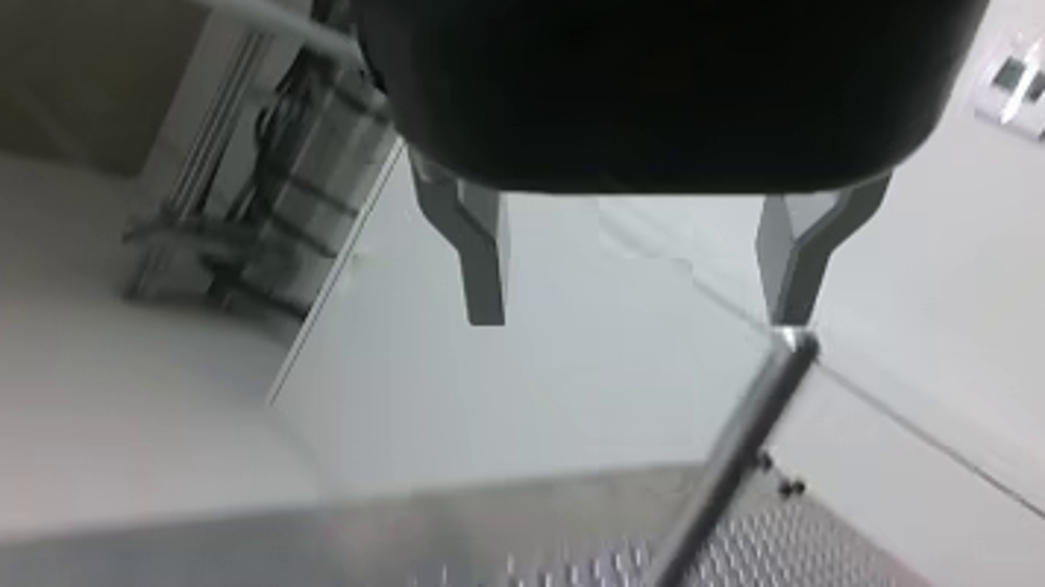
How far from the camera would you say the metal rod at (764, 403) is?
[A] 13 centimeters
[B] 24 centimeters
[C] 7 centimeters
B
